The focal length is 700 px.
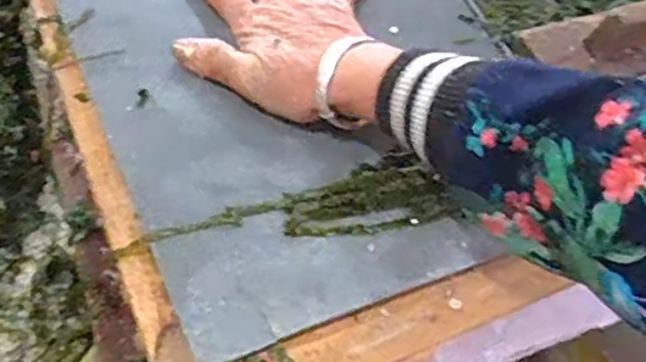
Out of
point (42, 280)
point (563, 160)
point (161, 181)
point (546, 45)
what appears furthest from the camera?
point (546, 45)

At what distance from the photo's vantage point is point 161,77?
42.0 centimetres

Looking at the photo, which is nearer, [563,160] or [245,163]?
[563,160]

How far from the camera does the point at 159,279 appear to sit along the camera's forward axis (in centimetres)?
36.6

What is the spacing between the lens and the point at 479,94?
330 mm

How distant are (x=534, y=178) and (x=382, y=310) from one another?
11.3 centimetres

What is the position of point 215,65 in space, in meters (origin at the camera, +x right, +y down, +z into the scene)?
(-0.065, -0.070, 0.414)

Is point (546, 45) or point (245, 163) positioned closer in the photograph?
point (245, 163)

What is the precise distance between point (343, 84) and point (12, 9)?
0.869 feet

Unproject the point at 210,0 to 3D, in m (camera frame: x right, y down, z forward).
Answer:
(-0.075, -0.120, 0.451)

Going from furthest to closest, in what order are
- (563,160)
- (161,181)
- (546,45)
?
(546,45) → (161,181) → (563,160)

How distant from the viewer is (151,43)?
43.1cm

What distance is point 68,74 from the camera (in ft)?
1.36

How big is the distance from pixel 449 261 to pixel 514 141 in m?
0.11

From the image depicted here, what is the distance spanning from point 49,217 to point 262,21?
0.19 meters

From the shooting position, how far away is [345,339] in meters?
0.38

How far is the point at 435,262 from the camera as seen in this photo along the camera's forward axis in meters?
0.41

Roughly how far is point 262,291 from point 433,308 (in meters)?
0.10

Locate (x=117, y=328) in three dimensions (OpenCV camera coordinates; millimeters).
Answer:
(-117, 83, 397)

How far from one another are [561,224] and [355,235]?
12.0 centimetres

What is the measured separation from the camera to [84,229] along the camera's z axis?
41.9 cm

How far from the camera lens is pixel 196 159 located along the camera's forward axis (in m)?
0.40

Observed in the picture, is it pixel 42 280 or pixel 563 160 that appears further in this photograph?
pixel 42 280
